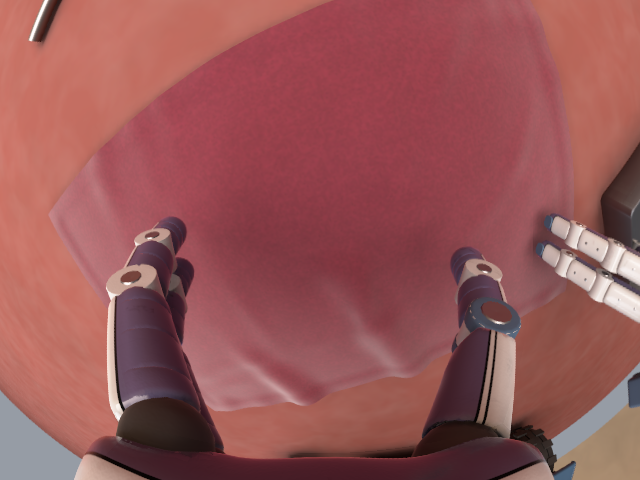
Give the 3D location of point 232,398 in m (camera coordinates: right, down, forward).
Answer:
(-0.100, 0.182, 0.264)

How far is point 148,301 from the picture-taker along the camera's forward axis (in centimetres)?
6.0

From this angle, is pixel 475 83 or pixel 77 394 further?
pixel 77 394

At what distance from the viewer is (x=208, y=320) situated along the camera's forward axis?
0.695 feet

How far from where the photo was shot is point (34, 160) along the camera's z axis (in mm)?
149

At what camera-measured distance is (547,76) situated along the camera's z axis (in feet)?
0.401

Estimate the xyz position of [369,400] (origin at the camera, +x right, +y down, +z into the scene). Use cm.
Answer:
(5.6, 18.3, 26.9)

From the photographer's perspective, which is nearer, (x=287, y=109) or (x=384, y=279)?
(x=287, y=109)

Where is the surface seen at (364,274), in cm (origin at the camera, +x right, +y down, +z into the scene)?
(3.1, 2.4, 18.8)

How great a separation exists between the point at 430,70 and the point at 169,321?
0.579 ft

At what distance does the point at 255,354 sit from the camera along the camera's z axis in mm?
226

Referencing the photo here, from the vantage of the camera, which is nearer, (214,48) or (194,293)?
(214,48)

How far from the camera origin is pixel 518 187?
16.1cm

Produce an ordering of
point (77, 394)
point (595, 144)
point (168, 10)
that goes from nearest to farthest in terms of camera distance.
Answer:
point (168, 10)
point (595, 144)
point (77, 394)

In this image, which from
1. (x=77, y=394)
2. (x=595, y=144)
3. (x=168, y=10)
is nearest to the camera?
(x=168, y=10)

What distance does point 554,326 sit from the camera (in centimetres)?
23.3

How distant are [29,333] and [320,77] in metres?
0.598

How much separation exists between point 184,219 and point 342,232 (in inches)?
4.31

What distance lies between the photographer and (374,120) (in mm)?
146

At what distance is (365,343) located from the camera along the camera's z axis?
0.712 ft

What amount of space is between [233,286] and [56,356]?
0.432 m

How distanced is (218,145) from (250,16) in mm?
85

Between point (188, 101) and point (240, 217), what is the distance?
84mm
